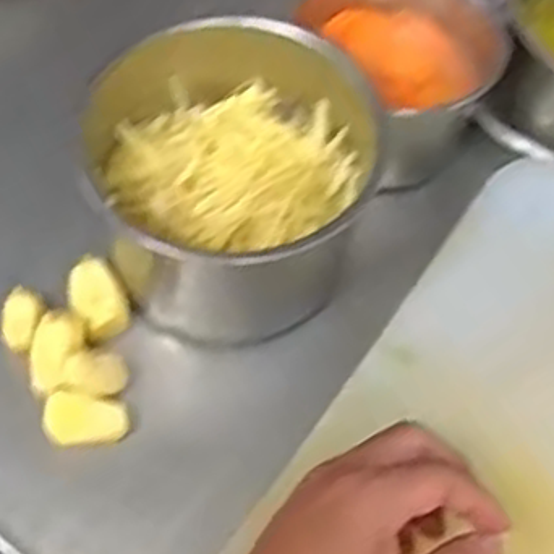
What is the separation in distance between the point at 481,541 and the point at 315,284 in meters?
0.17

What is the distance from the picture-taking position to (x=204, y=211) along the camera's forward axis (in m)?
0.53

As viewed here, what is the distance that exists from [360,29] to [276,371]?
0.22 m

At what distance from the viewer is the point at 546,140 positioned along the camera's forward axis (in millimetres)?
639

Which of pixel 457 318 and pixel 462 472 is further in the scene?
pixel 457 318

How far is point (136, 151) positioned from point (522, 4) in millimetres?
263

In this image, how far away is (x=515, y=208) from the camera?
22.62 inches

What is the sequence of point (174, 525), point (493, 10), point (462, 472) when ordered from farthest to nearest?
point (493, 10) → point (174, 525) → point (462, 472)

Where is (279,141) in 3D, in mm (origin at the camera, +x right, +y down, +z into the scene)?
(1, -75, 565)

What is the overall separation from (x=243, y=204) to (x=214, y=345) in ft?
0.27

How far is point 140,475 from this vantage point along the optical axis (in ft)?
1.76

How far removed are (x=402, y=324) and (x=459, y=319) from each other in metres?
0.03

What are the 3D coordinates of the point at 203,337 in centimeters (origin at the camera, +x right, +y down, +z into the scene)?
(-4.0, 3.3, 55.2)

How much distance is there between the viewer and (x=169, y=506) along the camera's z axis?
1.758 ft

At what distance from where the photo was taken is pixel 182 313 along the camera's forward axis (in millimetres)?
545

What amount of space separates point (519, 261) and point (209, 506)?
20.9cm

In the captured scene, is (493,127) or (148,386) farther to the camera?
(493,127)

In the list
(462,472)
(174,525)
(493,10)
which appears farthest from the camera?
(493,10)

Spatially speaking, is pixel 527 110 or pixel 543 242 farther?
pixel 527 110

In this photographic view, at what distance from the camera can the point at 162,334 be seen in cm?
55.7

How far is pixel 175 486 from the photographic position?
54.1 centimetres

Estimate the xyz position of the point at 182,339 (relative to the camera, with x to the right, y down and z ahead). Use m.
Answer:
(-0.052, 0.034, 0.552)

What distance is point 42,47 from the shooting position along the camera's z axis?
2.569 feet
